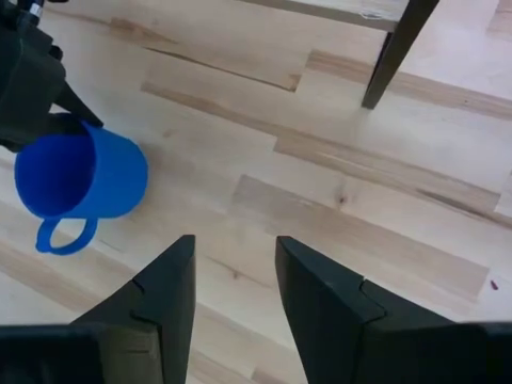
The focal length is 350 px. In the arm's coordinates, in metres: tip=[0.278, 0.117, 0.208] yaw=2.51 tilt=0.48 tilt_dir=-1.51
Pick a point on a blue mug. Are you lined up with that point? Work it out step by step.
Blue mug: pixel (79, 172)
Where the gripper would land: (300, 212)
Error right in the picture ≈ -0.209 m
Error up in the picture ≈ 0.037 m
Picture right, in the arm's axes = (cos(yaw), sin(yaw)) = (cos(2.51), sin(2.51)) = (-0.807, 0.590)
Picture up, in the arm's axes = (-sin(yaw), cos(yaw)) = (-0.590, -0.807)
Move = error right * picture right + error up * picture up = -0.209 * (-0.807, 0.590) + 0.037 * (-0.590, -0.807) = (0.147, -0.153) m
Goal = tip + move = (0.278, 0.117) + (0.147, -0.153) = (0.425, -0.036) m
Length of the move = sqrt(0.147^2 + (-0.153)^2) = 0.212 m
Lined up (within 0.02 m)? 0.212 >= 0.02, so no
